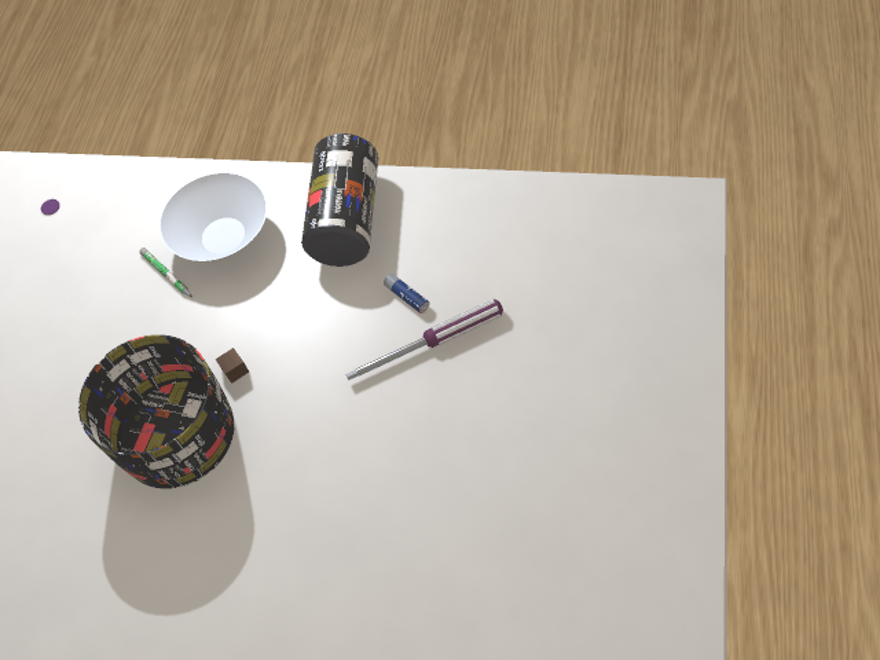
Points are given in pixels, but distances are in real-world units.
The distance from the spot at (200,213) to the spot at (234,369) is 7.8 inches.
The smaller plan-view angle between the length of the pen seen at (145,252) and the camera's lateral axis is 45 degrees.
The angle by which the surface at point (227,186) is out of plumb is 40 degrees.
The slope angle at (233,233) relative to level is 0 degrees.
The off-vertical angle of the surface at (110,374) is 1 degree.
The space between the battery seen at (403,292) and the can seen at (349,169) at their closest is 1.2 inches.
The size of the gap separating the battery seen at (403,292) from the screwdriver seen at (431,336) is 0.9 inches.
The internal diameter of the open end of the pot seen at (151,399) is 4.4 inches.
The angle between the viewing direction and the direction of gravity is 31 degrees.
